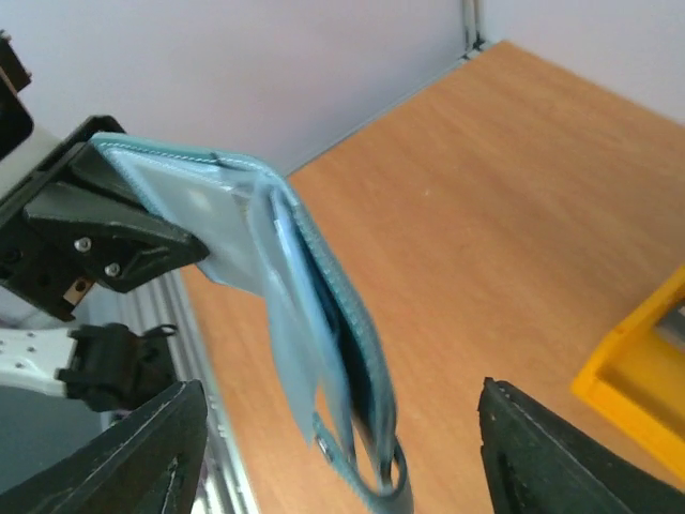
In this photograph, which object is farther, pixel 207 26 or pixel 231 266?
pixel 207 26

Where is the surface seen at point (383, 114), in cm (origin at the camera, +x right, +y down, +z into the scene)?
(8.5, -26.9, 80.9)

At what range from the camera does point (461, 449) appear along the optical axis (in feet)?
1.396

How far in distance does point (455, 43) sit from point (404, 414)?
683 mm

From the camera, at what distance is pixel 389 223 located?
0.612 meters

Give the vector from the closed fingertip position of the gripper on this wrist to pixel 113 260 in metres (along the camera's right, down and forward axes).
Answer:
(-0.116, -0.030, 0.118)

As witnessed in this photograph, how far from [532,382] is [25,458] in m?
0.681

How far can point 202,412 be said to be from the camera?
94mm

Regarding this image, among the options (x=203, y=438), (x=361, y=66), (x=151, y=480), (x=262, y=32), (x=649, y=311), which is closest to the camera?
(x=151, y=480)

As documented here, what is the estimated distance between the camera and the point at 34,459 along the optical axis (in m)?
0.584

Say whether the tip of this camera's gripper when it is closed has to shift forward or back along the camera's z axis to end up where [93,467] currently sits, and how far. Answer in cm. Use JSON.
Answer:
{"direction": "back", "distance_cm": 3.8}

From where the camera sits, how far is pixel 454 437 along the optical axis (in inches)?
17.06

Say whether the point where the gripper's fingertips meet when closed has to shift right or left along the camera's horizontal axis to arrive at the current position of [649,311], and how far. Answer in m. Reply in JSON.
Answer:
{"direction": "right", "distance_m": 0.271}

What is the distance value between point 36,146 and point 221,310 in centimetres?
44.6

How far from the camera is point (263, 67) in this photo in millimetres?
661

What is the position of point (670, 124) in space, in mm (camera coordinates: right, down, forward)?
(436, -170, 548)

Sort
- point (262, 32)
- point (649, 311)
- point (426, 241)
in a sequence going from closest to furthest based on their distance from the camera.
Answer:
point (649, 311) < point (426, 241) < point (262, 32)

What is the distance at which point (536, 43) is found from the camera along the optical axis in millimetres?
689

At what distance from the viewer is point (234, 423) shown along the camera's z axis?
20.56 inches

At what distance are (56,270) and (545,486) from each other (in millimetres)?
233

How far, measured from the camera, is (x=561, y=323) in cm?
45.9

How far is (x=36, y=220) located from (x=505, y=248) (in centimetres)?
48.6

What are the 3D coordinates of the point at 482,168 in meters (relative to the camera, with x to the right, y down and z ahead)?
(0.207, -0.124, 0.610)

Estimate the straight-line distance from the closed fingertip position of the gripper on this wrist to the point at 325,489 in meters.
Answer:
0.414

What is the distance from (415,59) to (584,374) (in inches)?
24.47

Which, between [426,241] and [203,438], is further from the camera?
[426,241]

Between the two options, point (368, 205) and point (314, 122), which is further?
point (314, 122)
